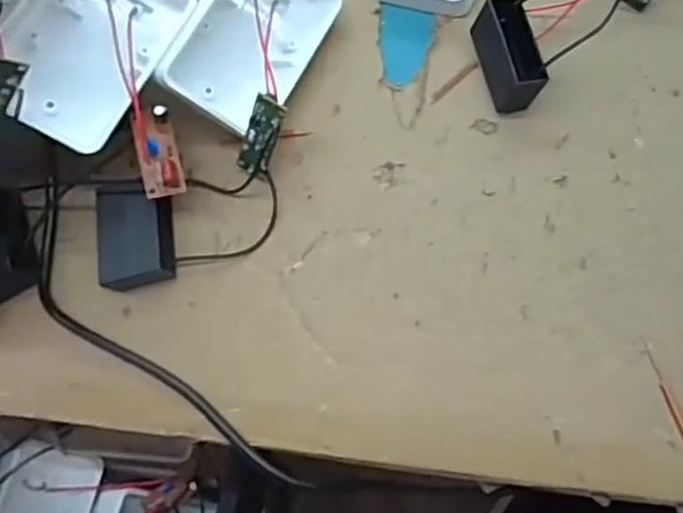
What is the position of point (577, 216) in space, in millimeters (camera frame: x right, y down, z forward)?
(109, -18, 306)

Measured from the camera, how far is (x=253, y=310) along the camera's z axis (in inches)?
13.09

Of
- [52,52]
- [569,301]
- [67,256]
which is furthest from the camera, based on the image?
[67,256]

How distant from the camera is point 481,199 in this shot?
319mm

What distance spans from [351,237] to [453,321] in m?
0.062

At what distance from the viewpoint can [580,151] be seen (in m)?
0.312

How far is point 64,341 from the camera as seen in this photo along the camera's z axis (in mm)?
352

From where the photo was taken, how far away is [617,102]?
0.311 metres

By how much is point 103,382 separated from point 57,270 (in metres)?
0.061

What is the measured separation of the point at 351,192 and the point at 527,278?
93 millimetres

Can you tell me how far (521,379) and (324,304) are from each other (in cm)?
9.4

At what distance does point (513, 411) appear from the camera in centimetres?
29.6

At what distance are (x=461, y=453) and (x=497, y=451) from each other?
1.5cm

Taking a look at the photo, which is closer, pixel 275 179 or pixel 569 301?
pixel 569 301

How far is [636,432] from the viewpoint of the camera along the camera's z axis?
28.1 centimetres

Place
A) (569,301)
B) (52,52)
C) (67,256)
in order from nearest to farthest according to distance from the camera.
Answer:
(569,301) < (52,52) < (67,256)

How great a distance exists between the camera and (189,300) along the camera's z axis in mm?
344

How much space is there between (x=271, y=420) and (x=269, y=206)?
0.097m

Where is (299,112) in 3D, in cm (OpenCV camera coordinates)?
(-2.0, -7.4, 35.0)

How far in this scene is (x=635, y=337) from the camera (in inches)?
11.30

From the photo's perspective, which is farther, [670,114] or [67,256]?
[67,256]

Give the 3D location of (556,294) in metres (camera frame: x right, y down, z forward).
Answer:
(0.096, 0.017, 0.300)
